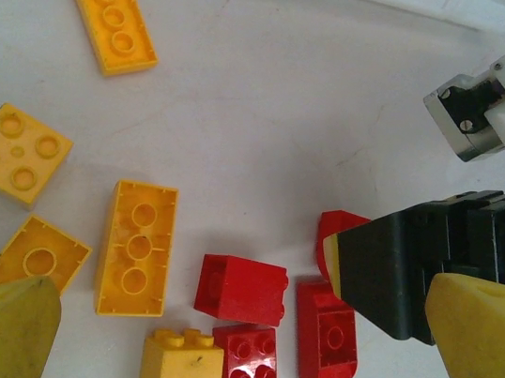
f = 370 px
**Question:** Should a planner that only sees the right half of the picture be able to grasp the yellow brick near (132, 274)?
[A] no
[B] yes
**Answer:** [A] no

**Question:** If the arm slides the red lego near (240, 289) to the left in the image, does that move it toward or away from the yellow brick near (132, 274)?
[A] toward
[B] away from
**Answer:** [A] toward

